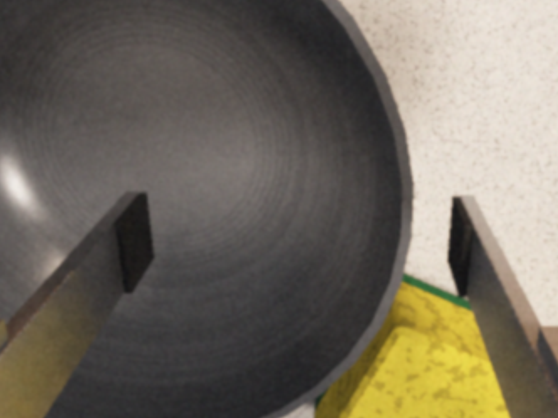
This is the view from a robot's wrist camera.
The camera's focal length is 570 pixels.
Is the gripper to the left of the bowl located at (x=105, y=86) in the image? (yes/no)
no
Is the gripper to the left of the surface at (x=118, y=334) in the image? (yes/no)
no
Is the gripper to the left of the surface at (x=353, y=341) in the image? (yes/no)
yes
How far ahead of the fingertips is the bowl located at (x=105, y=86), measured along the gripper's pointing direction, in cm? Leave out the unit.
6.5
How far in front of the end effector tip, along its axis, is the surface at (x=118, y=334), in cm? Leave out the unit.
4.8
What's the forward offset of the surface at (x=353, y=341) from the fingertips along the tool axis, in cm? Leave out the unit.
1.6
